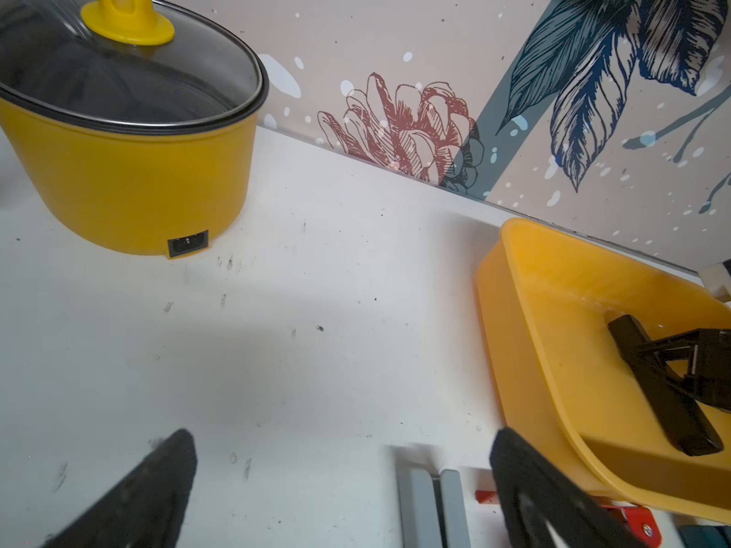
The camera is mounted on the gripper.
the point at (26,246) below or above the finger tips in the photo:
above
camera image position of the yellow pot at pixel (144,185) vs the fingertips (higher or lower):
higher
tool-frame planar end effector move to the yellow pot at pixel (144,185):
left 13 cm / up 4 cm
